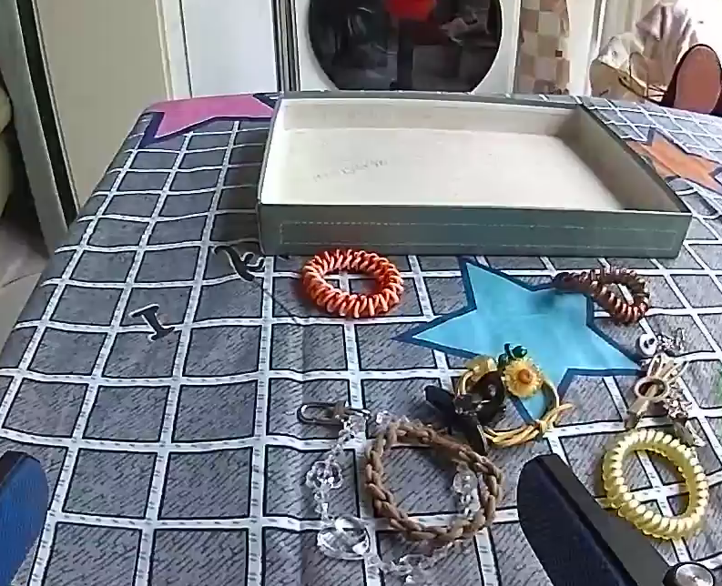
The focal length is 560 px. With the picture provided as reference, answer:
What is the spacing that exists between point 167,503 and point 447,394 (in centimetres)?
12.6

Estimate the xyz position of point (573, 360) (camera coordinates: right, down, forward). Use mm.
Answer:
(110, 34, 273)

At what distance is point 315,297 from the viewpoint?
0.970 ft

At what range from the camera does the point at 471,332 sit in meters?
0.288

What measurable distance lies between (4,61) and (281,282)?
1.043 m

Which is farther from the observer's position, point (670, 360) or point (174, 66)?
point (174, 66)

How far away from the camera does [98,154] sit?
1.093m

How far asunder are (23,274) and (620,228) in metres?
1.317

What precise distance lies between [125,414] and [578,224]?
280mm

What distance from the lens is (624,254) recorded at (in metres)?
0.349

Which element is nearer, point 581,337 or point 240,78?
point 581,337

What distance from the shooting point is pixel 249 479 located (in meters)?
0.213

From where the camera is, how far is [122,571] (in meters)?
0.177

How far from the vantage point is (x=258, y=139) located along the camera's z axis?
0.482 metres

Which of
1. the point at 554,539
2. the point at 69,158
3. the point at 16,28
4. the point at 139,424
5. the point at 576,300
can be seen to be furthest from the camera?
the point at 69,158

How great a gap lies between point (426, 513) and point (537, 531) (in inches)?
4.34

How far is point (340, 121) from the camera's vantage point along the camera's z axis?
494 millimetres

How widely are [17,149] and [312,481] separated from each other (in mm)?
1222

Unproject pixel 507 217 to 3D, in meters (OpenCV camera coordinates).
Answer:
(0.089, -0.045, 0.329)

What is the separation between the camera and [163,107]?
21.72 inches

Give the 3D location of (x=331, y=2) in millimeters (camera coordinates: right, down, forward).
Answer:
(-51, -698, 1224)

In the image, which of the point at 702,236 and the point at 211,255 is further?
the point at 702,236

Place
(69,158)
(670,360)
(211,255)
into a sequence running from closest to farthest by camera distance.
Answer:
(670,360)
(211,255)
(69,158)
